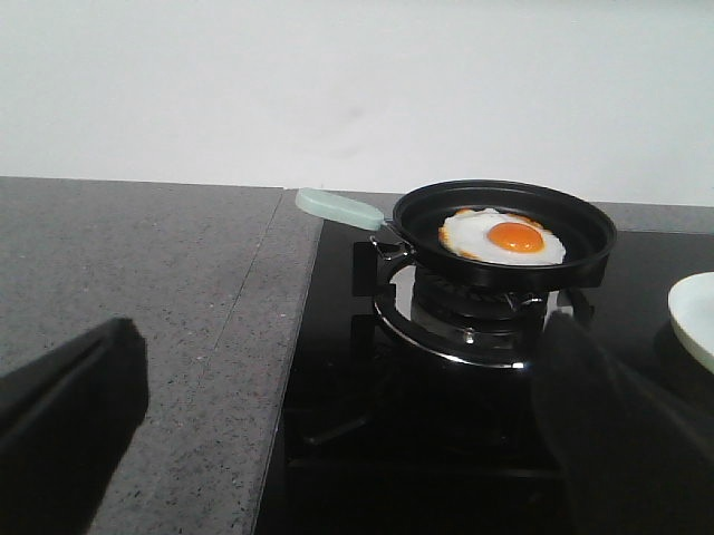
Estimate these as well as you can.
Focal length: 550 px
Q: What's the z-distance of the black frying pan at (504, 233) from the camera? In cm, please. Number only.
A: 42.5
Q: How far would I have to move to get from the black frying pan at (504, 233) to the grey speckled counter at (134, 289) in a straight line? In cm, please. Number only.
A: 32.2
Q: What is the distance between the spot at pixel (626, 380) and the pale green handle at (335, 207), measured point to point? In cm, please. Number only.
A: 29.7
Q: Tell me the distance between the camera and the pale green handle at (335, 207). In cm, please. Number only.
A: 37.2
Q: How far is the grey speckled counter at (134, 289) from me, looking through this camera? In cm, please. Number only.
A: 48.8
